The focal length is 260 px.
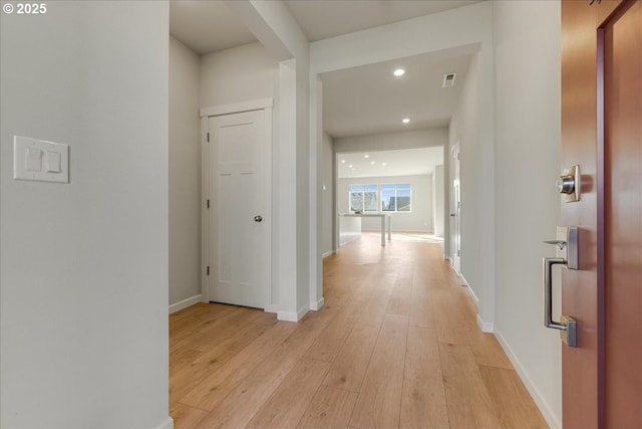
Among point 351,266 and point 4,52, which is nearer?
point 4,52

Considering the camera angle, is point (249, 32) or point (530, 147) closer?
point (530, 147)

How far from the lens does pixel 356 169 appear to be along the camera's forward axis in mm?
10984

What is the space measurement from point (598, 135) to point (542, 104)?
0.87 m

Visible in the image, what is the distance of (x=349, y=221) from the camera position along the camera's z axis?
32.0 feet

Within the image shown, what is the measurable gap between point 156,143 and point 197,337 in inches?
66.6

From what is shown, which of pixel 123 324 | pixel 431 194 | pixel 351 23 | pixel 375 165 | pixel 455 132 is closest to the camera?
pixel 123 324

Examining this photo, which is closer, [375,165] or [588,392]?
[588,392]

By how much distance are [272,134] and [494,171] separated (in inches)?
80.6

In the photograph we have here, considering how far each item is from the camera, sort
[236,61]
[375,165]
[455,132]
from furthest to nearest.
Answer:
1. [375,165]
2. [455,132]
3. [236,61]

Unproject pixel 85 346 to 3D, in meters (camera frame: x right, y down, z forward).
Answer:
(-0.80, 0.45, 0.89)

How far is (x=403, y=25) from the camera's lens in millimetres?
2424

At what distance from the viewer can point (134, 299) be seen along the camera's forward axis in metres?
1.04

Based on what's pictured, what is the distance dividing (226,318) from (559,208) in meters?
2.63

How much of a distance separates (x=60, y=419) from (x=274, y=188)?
211 centimetres

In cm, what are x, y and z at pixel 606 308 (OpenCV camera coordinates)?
(68, 22, 62)

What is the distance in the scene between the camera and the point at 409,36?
2406 mm

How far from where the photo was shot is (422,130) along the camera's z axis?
5.84 m

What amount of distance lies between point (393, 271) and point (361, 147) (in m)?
3.22

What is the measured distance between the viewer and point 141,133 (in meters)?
1.08

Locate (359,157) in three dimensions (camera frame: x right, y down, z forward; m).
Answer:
(1.26, -1.87, 8.54)

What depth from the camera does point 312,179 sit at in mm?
2738

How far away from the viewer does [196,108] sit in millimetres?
3004
